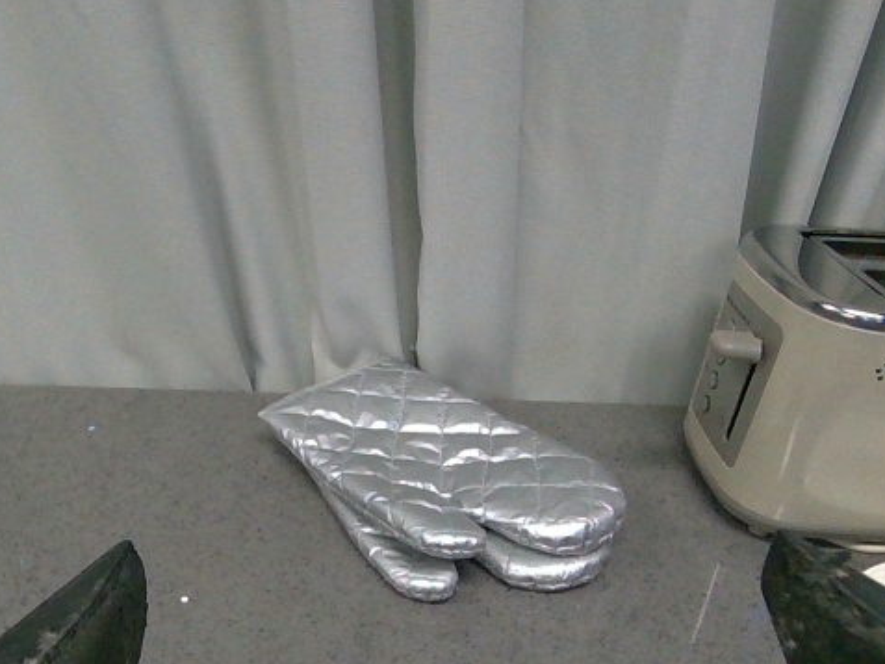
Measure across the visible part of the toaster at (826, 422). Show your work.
Actual size ≈ 22.0 cm
Opposite edges: (826, 230), (826, 536)
Apparent size = 536 − 230 = 306 px
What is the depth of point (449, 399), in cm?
61.4
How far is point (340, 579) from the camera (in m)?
0.494
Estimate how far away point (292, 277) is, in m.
0.653
